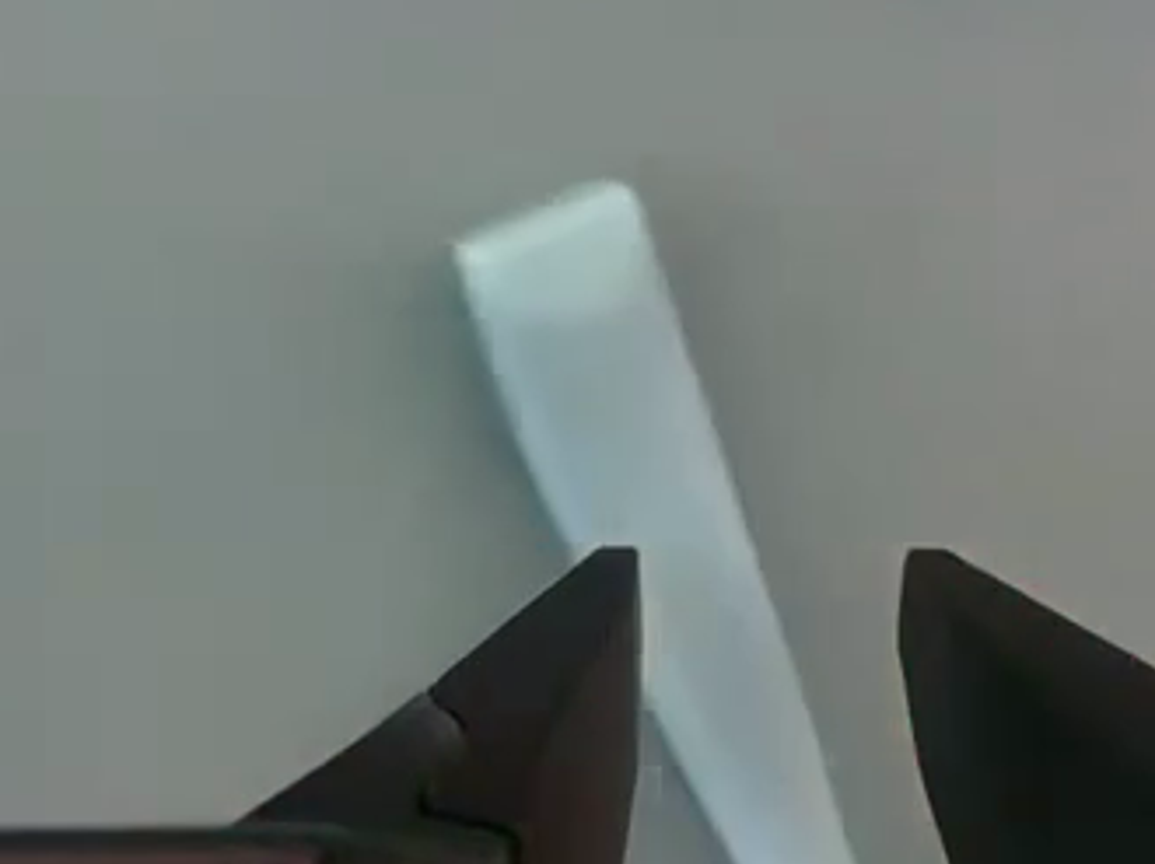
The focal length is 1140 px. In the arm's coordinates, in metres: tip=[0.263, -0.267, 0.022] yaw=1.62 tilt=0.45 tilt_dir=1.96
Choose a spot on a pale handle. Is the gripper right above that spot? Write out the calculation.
Pale handle: pixel (642, 512)
Spot straight below the gripper: (674, 526)
Error right in the image: about -0.004 m
Error up in the image: about 0.002 m
Image right, in the arm's axes = (cos(yaw), sin(yaw)) = (cos(1.62), sin(1.62)) = (-0.049, 0.999)
Image up, in the arm's axes = (-sin(yaw), cos(yaw)) = (-0.999, -0.049)
Move = error right * image right + error up * image up = -0.004 * (-0.049, 0.999) + 0.002 * (-0.999, -0.049) = (-0.002, -0.004) m
Target = tip + move = (0.263, -0.267) + (-0.002, -0.004) = (0.261, -0.271) m
Length of the move = sqrt((-0.002)^2 + (-0.004)^2) = 0.004 m
Lined up (within 0.02 m)? 0.004 < 0.02, so yes
